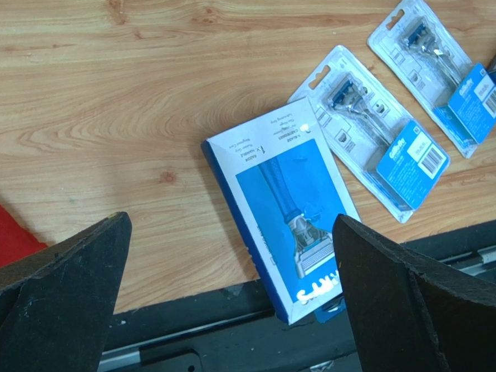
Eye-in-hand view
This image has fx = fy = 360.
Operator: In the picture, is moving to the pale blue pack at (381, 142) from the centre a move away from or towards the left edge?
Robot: away from
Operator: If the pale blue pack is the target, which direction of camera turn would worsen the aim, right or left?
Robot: left
